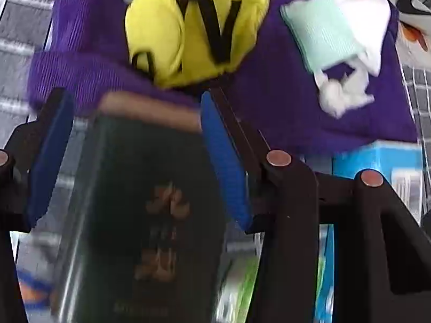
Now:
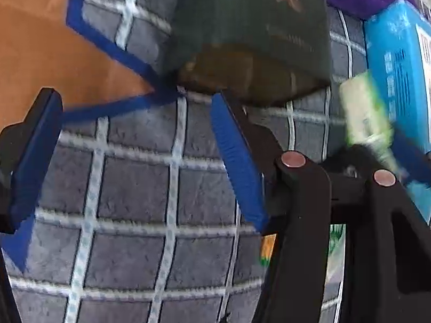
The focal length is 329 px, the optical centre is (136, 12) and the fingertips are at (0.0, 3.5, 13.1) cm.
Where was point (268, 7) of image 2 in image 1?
[124, 283]
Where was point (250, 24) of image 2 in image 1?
[96, 305]
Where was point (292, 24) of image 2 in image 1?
[154, 295]
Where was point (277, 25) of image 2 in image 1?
[129, 303]
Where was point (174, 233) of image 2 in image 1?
out of view
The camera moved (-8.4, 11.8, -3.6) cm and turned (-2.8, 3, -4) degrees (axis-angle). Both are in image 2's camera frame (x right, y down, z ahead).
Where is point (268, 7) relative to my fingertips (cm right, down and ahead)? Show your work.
In image 1: (124, 283)
Lens distortion: too large to triangulate
Depth ~ 14.9 cm
Right of the camera ~ 6.3 cm
Down from the camera ~ -0.2 cm
Offset = (right, down, depth) - fingertips = (6.3, -0.2, 14.9) - (0.0, 3.5, 13.1) = (6.3, -3.7, 1.8) cm
Between the fingers? no
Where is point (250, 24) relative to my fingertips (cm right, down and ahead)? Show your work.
In image 1: (96, 305)
Lens distortion: too large to triangulate
Depth ~ 14.1 cm
Right of the camera ~ 5.1 cm
Down from the camera ~ 0.5 cm
Offset = (right, down, depth) - fingertips = (5.1, 0.5, 14.1) - (0.0, 3.5, 13.1) = (5.1, -3.0, 1.0) cm
Between the fingers? no
